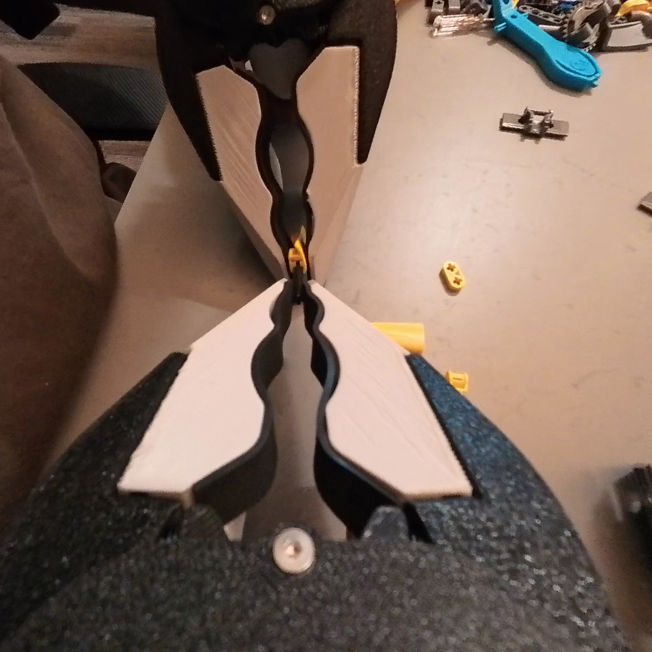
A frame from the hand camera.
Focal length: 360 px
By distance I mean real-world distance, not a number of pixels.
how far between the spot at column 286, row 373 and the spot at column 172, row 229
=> 0.107 m
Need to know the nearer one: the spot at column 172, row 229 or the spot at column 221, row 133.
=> the spot at column 221, row 133
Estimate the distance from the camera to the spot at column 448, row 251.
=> 0.197 m
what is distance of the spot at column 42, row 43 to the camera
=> 1.291 m
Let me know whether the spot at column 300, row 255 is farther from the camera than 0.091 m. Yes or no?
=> yes
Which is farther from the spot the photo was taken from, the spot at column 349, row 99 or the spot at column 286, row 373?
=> the spot at column 286, row 373
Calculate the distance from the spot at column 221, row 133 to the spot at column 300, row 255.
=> 0.060 m
